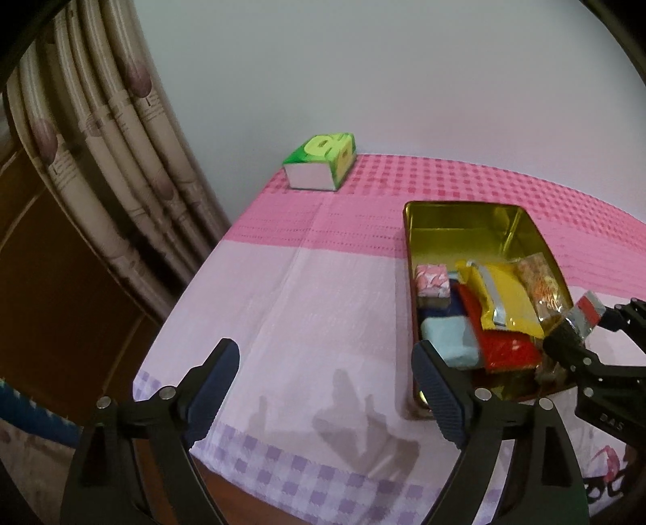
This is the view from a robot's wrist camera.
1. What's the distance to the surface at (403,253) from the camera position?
Approximately 29.7 cm.
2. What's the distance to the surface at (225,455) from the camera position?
Approximately 17.6 cm.
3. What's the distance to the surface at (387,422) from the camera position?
Approximately 18.0 cm.
